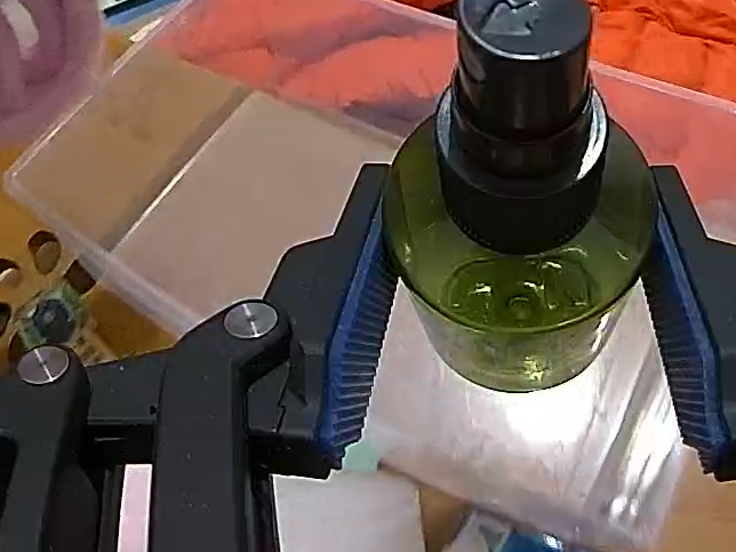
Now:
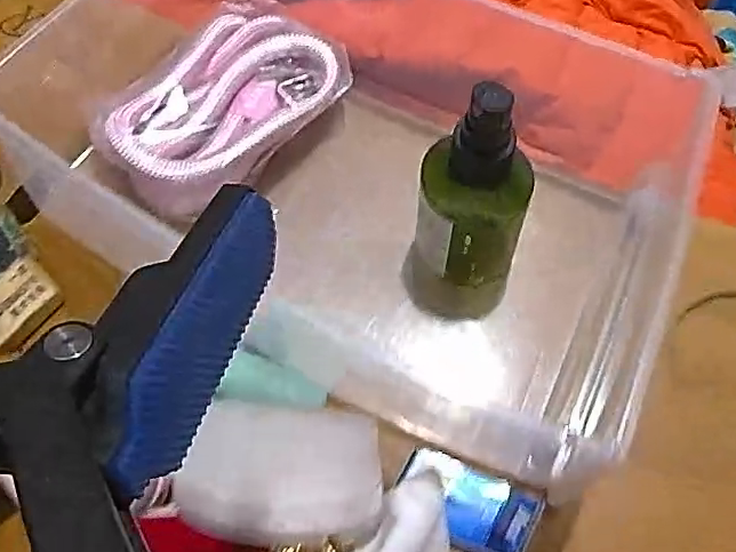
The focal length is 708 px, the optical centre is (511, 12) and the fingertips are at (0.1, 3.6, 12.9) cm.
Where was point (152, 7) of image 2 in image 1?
[198, 64]
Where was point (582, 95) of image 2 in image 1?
[640, 123]
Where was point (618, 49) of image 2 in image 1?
[665, 88]
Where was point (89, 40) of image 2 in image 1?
[140, 102]
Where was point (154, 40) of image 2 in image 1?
[203, 97]
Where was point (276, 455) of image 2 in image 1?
[321, 524]
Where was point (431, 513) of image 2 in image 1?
out of view
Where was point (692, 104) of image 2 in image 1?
out of view
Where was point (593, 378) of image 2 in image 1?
[653, 428]
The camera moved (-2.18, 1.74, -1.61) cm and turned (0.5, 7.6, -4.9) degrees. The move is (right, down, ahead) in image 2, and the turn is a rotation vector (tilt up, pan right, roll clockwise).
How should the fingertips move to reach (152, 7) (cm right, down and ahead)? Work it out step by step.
Match in image 1: (198, 64)
Lens distortion: too large to triangulate
Depth by eye ≈ 30.3 cm
Right of the camera ≈ -16.9 cm
Down from the camera ≈ -0.3 cm
From the fingertips = (right, down, depth) - fingertips = (-16.9, -0.3, 30.3) - (0.1, 3.6, 12.9) = (-17.0, -3.9, 17.4) cm
Is that point where the fingertips would close? no
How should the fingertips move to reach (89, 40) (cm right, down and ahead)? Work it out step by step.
Match in image 1: (140, 102)
Lens distortion: too large to triangulate
Depth by eye ≈ 26.6 cm
Right of the camera ≈ -18.2 cm
Down from the camera ≈ 1.2 cm
From the fingertips = (right, down, depth) - fingertips = (-18.2, 1.2, 26.6) - (0.1, 3.6, 12.9) = (-18.3, -2.4, 13.7) cm
Is that point where the fingertips would close? no
